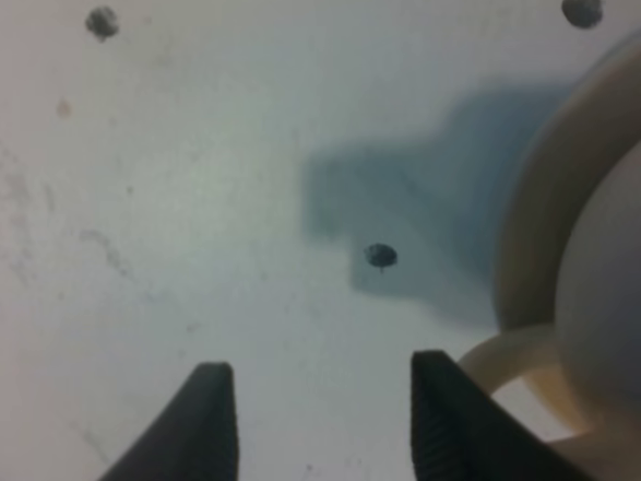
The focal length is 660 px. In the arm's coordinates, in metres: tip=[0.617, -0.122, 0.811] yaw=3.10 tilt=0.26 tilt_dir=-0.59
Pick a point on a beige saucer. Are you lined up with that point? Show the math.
Beige saucer: at (595, 126)
Where the gripper would land: (342, 286)
Error right in the picture ≈ 0.054 m
Error up in the picture ≈ 0.043 m
Picture right, in the arm's axes = (cos(yaw), sin(yaw)) = (cos(3.10), sin(3.10)) = (-0.999, 0.042)
Picture up, in the arm's axes = (-sin(yaw), cos(yaw)) = (-0.042, -0.999)
Move = error right × picture right + error up × picture up = 0.054 × (-0.999, 0.042) + 0.043 × (-0.042, -0.999) = (-0.056, -0.041) m
Goal = tip + move = (0.617, -0.122) + (-0.056, -0.041) = (0.561, -0.163) m
Distance to move = √((-0.056)² + (-0.041)²) = 0.069 m
Lined up (within 0.02 m)? 0.069 ≥ 0.02, so no
